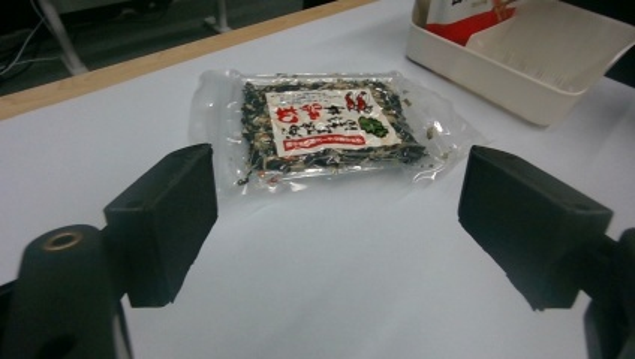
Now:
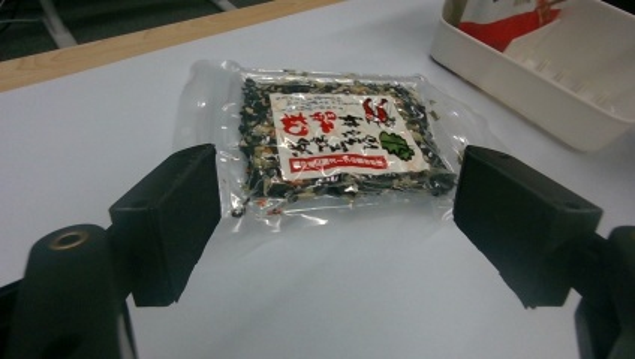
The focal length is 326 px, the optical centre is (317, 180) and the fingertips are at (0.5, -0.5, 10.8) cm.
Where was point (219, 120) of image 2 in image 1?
[224, 115]
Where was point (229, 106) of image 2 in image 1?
[232, 104]
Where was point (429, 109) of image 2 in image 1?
[402, 98]
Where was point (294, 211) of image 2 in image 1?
[289, 178]
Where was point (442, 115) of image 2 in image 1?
[414, 102]
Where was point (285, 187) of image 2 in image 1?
[280, 162]
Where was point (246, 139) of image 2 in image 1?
[247, 128]
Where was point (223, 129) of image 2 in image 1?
[229, 121]
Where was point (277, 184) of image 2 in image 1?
[273, 160]
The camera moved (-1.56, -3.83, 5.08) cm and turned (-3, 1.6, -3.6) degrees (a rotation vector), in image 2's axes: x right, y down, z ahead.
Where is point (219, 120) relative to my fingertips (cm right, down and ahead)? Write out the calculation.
In image 1: (224, 115)
Lens distortion: small
With the camera's turn undone = (224, 115) rotated by (3, -1.6, 3.6) degrees = (218, 90)
Shift in y = 90 − 120 = -30 px
Pixels from centre = 90 − 180 = -90 px
Depth = (focal length × move down − pixels from centre × move ahead) ÷ shift = (326 × (-3.83) − (-90) × 5.08) ÷ (-30) = (-1248.58 − (-457.2)) ÷ (-30) = -791.38 ÷ (-30) = 26.4 cm
Right of the camera = (x − centre x) × depth ÷ focal length = (219 − 317) × 26.4 ÷ 326 = -7.9 cm
Down from the camera = (y − centre y) × depth ÷ focal length = (120 − 180) × 26.4 ÷ 326 = -4.9 cm
Offset = (right, down, depth) − fingertips = (-7.9, -4.9, 26.4) − (0.5, -0.5, 10.8) = (-8.4, -4.4, 15.6) cm
Between the fingers? no
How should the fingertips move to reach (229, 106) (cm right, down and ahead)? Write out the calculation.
In image 1: (232, 104)
Lens distortion: small
With the camera's turn undone = (232, 104) rotated by (3, -1.6, 3.6) degrees = (227, 79)
Shift in y = 79 − 106 = -27 px
Pixels from centre = 79 − 180 = -101 px
Depth = (focal length × move down − pixels from centre × move ahead) ÷ shift = (326 × (-3.83) − (-101) × 5.08) ÷ (-27) = (-1248.58 − (-513.08)) ÷ (-27) = -735.5 ÷ (-27) = 27.2 cm
Right of the camera = (x − centre x) × depth ÷ focal length = (229 − 317) × 27.2 ÷ 326 = -7.3 cm
Down from the camera = (y − centre y) × depth ÷ focal length = (106 − 180) × 27.2 ÷ 326 = -6.2 cm
Offset = (right, down, depth) − fingertips = (-7.3, -6.2, 27.2) − (0.5, -0.5, 10.8) = (-7.8, -5.7, 16.4) cm
Between the fingers? no
